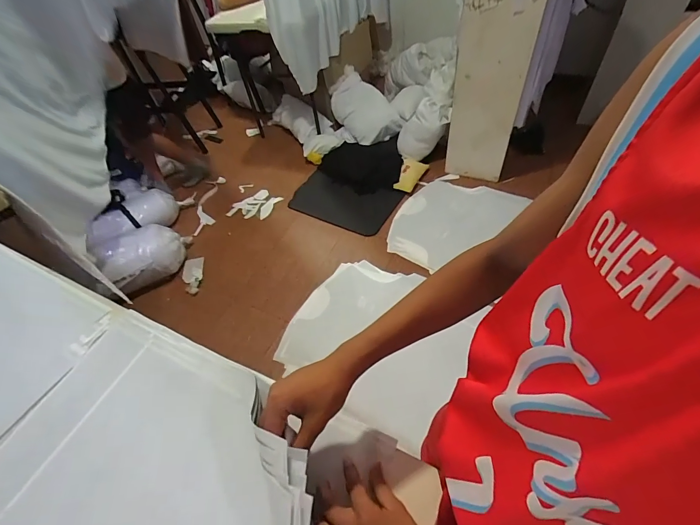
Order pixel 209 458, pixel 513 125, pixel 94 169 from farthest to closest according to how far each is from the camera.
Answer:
1. pixel 513 125
2. pixel 94 169
3. pixel 209 458

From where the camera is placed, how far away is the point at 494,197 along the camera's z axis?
189.7cm

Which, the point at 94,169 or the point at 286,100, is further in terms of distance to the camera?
the point at 286,100

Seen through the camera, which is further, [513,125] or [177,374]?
[513,125]

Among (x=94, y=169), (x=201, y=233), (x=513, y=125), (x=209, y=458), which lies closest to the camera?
(x=209, y=458)

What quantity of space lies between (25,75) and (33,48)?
89 mm

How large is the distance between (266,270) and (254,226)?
36.3 centimetres

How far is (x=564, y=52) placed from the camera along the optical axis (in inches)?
76.33

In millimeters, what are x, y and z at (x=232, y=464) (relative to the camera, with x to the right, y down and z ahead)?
(-165, 284, 487)

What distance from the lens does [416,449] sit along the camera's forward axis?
3.554ft

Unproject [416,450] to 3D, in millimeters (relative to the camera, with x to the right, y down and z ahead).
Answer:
(208, 588, 1083)

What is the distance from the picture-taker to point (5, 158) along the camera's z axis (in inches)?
40.58

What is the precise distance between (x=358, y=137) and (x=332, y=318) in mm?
1297

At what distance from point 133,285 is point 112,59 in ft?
3.15

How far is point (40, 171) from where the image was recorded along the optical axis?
1134 millimetres

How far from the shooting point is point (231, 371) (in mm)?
540

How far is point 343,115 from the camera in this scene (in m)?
2.22

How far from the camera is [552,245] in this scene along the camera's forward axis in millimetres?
261

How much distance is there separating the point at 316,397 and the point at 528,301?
0.23 m

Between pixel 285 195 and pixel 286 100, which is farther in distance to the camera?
pixel 286 100

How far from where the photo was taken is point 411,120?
1.99 m

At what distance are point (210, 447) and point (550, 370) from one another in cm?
47.1

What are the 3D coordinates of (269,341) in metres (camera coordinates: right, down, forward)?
(-0.368, 0.363, 1.589)
